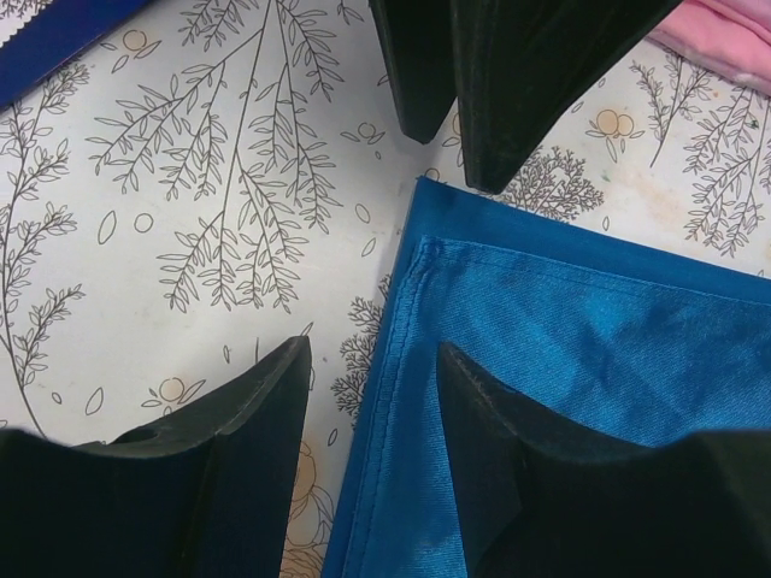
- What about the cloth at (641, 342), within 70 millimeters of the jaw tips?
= no
